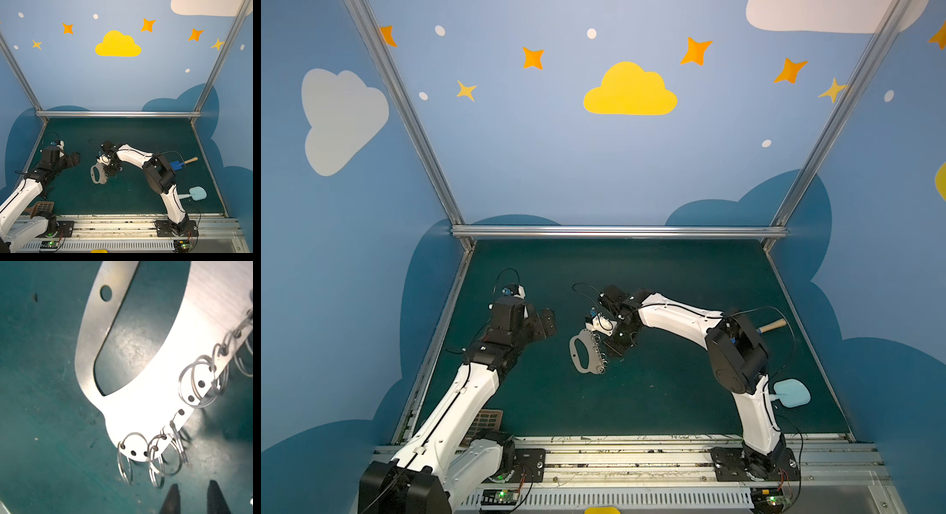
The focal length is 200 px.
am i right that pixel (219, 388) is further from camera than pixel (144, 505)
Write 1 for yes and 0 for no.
0

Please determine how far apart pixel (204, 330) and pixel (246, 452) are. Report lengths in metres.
That's roughly 0.067 m.

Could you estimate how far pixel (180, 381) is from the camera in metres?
About 0.106 m from the camera.

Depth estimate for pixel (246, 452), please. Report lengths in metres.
Around 0.097 m.

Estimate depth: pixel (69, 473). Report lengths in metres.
About 0.179 m from the camera.

